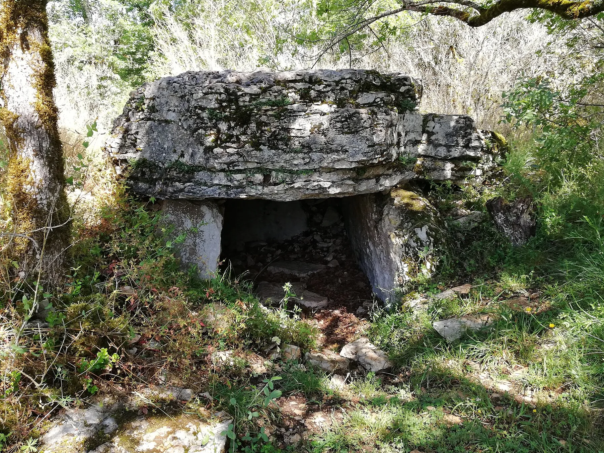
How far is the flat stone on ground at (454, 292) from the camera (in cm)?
383.4
